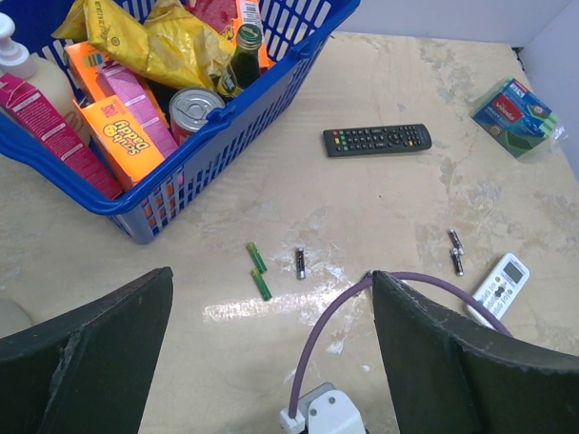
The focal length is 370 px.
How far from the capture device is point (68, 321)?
91 millimetres

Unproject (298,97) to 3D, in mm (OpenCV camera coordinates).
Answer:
(15, -201, 624)

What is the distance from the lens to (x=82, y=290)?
0.438m

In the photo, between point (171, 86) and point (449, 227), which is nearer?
point (171, 86)

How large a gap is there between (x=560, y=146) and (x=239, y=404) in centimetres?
79.9

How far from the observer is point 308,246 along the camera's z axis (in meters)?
0.526

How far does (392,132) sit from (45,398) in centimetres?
61.0

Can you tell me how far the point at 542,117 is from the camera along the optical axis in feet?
2.093

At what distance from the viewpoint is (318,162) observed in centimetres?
58.4

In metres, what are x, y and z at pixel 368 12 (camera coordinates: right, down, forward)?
(0.147, -0.383, 0.690)

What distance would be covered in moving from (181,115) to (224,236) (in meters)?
0.165

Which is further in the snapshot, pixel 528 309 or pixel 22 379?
pixel 528 309

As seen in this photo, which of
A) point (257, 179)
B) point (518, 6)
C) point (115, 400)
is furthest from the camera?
point (518, 6)

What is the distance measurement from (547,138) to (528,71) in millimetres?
307

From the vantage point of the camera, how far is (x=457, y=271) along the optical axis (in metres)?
0.564

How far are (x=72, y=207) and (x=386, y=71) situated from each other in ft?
1.889

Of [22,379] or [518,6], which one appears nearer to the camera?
[22,379]

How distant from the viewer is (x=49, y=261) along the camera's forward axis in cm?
44.2

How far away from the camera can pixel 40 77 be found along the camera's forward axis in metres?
0.382

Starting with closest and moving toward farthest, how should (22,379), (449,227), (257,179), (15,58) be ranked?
(22,379), (15,58), (257,179), (449,227)

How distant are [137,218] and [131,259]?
0.125 m

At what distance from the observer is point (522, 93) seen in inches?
25.57

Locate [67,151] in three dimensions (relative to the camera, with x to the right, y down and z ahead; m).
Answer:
(-0.238, -0.070, 0.395)
